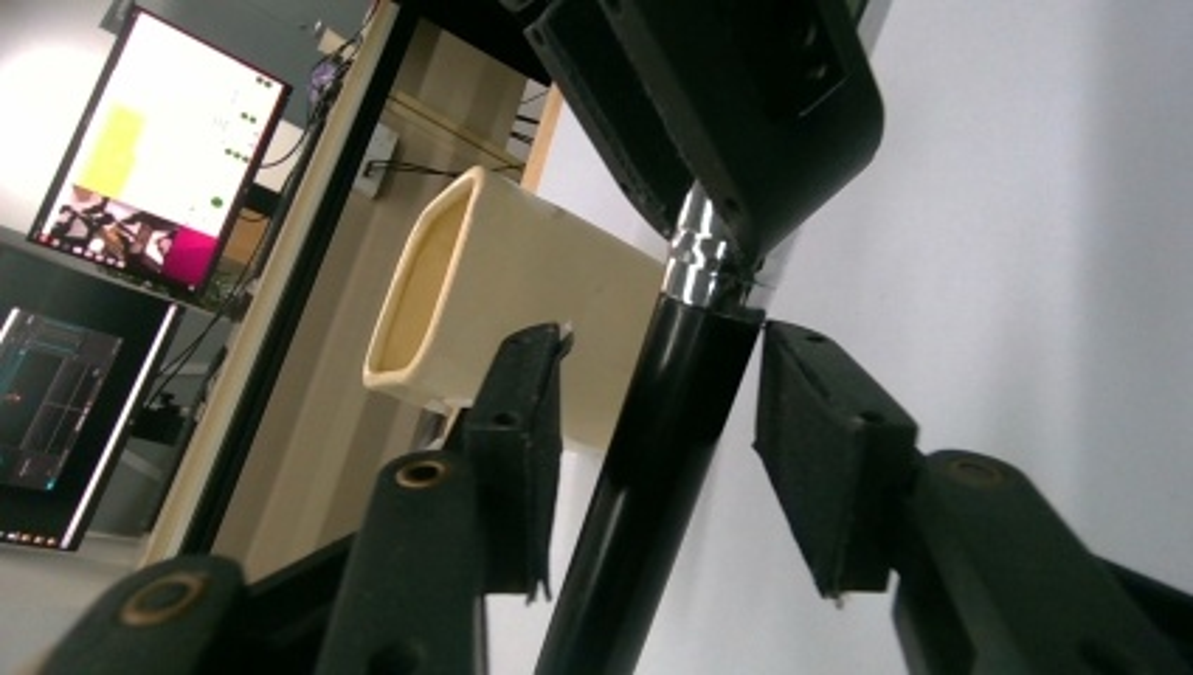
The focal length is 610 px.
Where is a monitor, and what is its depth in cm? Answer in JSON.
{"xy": [158, 164], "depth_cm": 145.1}
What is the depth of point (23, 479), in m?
1.315
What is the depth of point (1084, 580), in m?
0.052
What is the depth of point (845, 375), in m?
0.081
